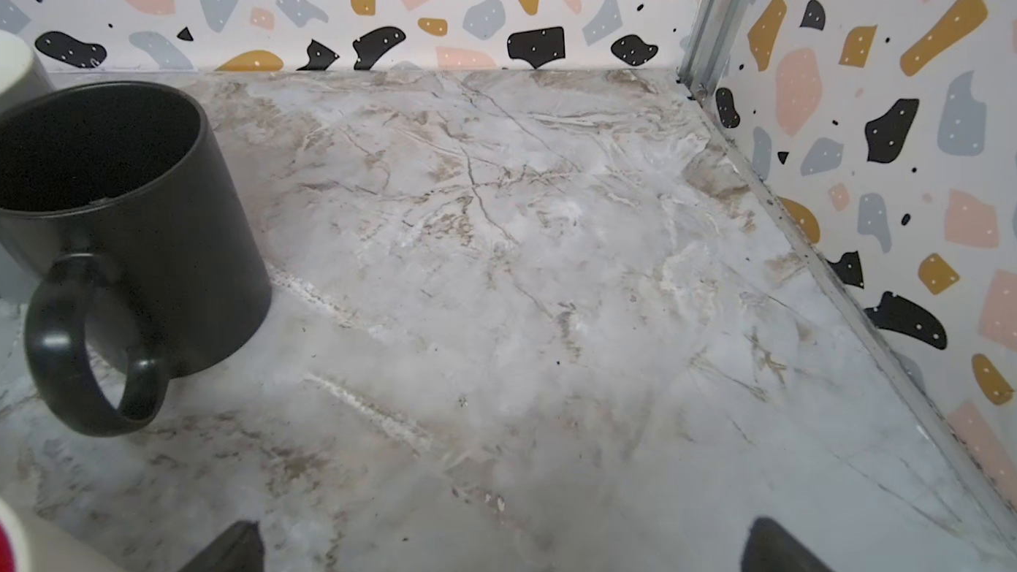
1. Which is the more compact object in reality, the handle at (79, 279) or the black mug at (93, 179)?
The handle.
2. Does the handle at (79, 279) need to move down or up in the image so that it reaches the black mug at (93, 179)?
Up.
